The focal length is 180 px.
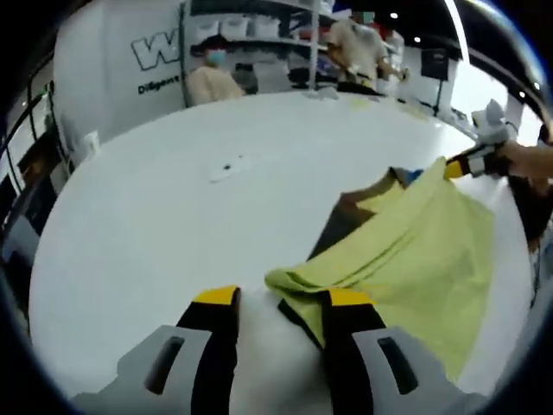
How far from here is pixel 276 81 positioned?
1.64m

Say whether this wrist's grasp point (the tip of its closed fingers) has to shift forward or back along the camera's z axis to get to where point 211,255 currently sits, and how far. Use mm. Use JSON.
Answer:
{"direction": "forward", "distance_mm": 26}

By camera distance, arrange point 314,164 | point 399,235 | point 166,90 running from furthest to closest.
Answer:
1. point 166,90
2. point 314,164
3. point 399,235

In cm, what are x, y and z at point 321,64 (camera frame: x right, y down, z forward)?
(67.7, -236.5, 230.9)

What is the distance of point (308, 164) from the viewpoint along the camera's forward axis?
0.26 meters

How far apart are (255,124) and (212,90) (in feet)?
3.27

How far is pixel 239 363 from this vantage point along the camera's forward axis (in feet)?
0.29

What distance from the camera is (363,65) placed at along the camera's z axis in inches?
37.35

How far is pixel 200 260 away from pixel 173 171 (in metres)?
0.18

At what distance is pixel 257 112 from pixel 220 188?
14.29 inches

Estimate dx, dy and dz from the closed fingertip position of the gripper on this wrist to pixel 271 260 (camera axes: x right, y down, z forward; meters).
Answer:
(-0.005, -0.006, 0.025)

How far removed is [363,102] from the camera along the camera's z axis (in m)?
0.78

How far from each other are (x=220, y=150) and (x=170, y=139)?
17.6 cm

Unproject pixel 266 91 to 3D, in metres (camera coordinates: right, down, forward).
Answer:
(-0.144, -1.164, 1.576)

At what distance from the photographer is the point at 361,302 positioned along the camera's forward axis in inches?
3.31

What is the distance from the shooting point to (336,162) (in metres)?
0.27

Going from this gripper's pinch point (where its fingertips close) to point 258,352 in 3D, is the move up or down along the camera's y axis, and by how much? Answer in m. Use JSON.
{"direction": "down", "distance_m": 0.047}

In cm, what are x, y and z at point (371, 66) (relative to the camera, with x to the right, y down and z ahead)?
(68.4, -107.1, 95.7)

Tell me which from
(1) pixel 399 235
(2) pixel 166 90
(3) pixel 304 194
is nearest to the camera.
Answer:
(1) pixel 399 235

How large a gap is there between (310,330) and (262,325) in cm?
3.4

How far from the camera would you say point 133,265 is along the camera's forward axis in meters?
0.13

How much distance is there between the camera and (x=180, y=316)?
107 mm

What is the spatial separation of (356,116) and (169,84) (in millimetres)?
2231

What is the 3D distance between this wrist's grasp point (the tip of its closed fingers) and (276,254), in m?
0.03

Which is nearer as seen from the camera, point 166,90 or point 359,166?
point 359,166

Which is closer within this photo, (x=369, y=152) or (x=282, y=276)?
(x=282, y=276)

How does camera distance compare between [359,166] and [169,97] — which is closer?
[359,166]
